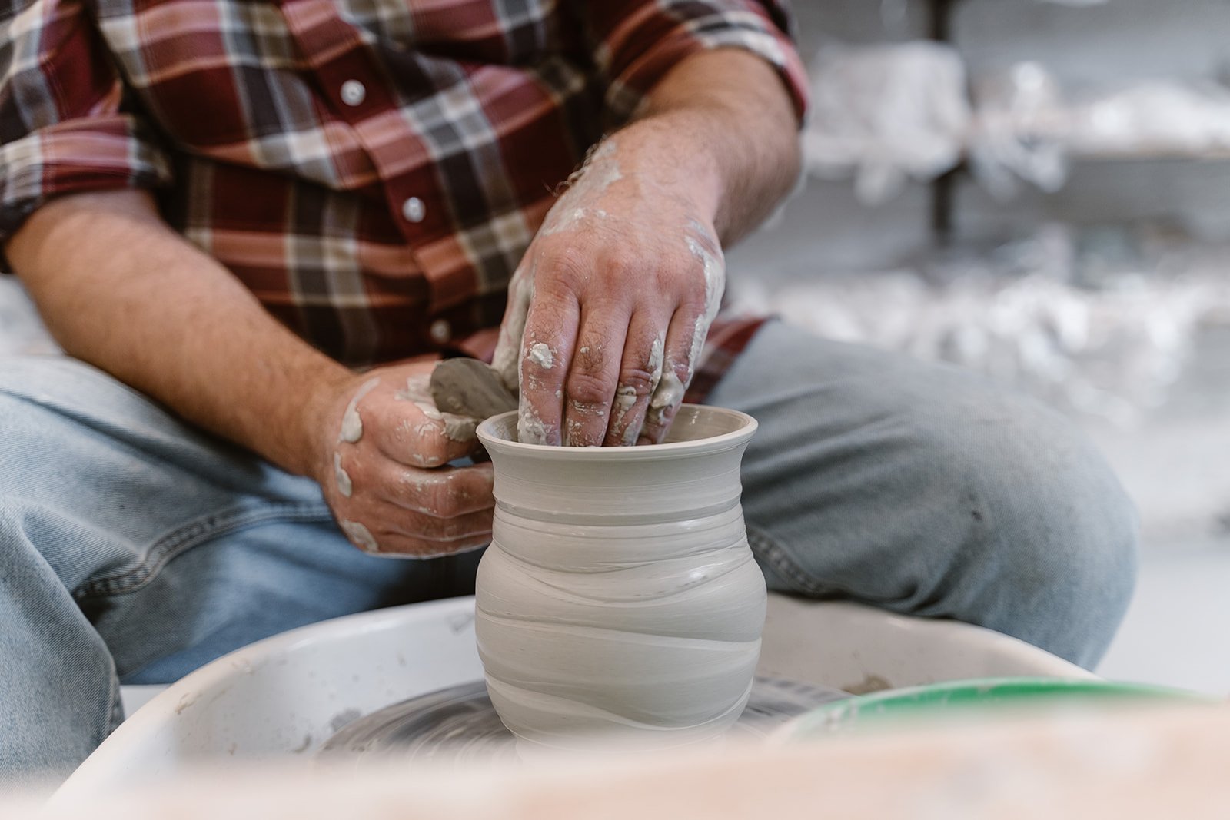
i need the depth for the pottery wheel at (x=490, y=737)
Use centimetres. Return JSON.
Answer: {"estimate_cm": 77.6}
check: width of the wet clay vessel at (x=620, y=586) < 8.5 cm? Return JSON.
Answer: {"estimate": false}
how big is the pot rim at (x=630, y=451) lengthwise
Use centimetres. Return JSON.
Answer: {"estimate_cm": 12.1}
